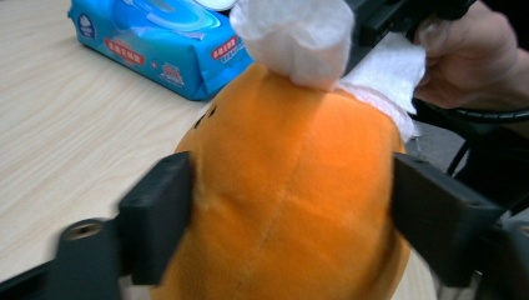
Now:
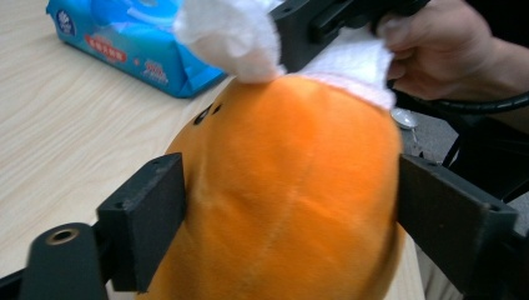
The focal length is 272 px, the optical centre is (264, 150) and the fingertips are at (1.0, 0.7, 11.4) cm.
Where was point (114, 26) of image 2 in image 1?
[134, 30]
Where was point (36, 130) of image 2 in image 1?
[59, 128]
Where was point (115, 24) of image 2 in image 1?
[135, 28]
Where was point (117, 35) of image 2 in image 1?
[137, 39]
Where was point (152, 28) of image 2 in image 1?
[171, 32]
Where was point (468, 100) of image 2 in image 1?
[486, 109]
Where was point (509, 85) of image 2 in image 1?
[527, 95]
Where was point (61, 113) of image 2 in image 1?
[82, 112]
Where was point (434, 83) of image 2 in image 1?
[456, 91]
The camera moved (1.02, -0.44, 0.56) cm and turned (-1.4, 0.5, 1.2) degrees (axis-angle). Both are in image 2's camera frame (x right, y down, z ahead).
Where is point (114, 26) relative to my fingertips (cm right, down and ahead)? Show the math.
In image 1: (134, 30)
Lens distortion: small
Corrected for the turn = (134, 30) rotated by (1.4, -0.5, -1.2) degrees = (127, 24)
Disparity in x = 127 - 114 = 13 px
Pixels from centre = 127 - 264 = -137 px
Depth = (focal length * move right - pixels from centre * move ahead) / disparity = (272 * 1.02 - (-137) * 0.56) / 13 = (277.44 - (-76.72)) / 13 = 354.16 / 13 = 27.2 cm
Right of the camera ~ -15.2 cm
Down from the camera ~ -12.5 cm
From the fingertips = (right, down, depth) - fingertips = (-15.2, -12.5, 27.2) - (1.0, 0.7, 11.4) = (-16.2, -13.2, 15.8) cm
Would the fingertips close on that exact spot? no
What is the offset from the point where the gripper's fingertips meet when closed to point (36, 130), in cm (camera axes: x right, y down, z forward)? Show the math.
In image 1: (59, 128)
Lens distortion: small
Corrected for the turn = (59, 128) rotated by (1.4, -0.5, -1.2) degrees = (54, 125)
Disparity in x = 54 - 36 = 18 px
Pixels from centre = 54 - 264 = -210 px
Depth = (focal length * move right - pixels from centre * move ahead) / disparity = (272 * 1.02 - (-210) * 0.56) / 18 = (277.44 - (-117.6)) / 18 = 395.04 / 18 = 21.9 cm
Right of the camera ~ -18.6 cm
Down from the camera ~ -1.6 cm
From the fingertips = (right, down, depth) - fingertips = (-18.6, -1.6, 21.9) - (1.0, 0.7, 11.4) = (-19.6, -2.3, 10.5) cm
Would the fingertips close on that exact spot? no
